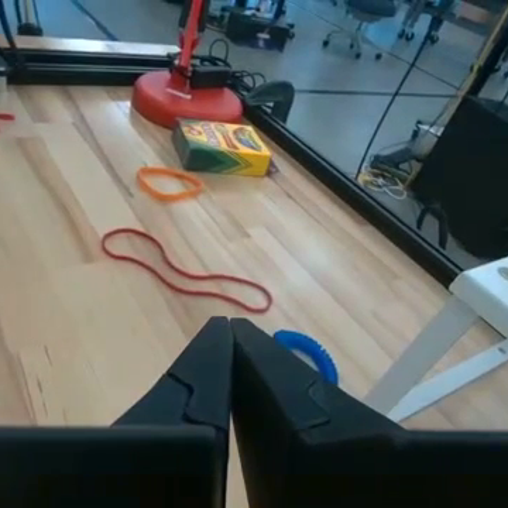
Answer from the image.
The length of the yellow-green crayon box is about 10.7 cm.
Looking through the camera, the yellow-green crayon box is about 49.3 cm away.
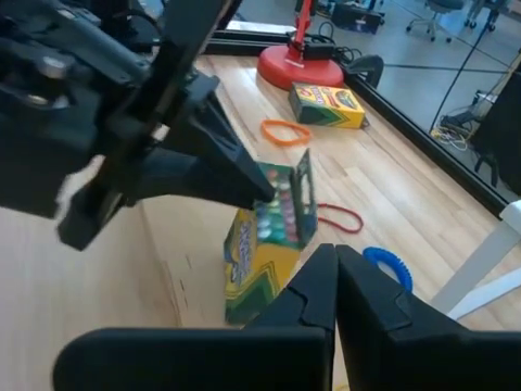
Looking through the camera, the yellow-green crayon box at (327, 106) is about 48.8 cm away.
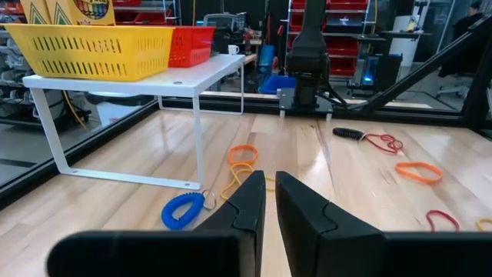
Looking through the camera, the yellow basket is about 25.6 cm away.
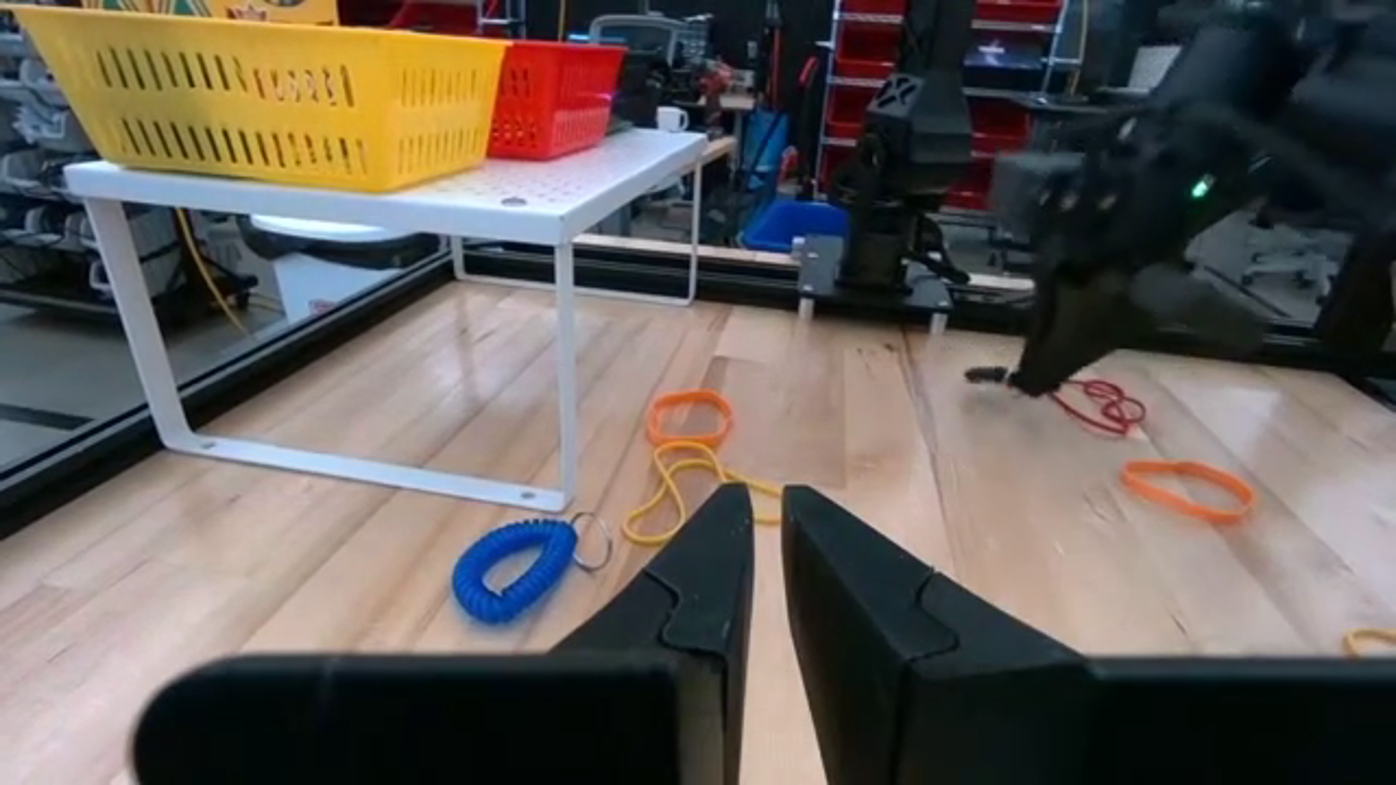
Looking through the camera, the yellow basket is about 25.2 cm away.
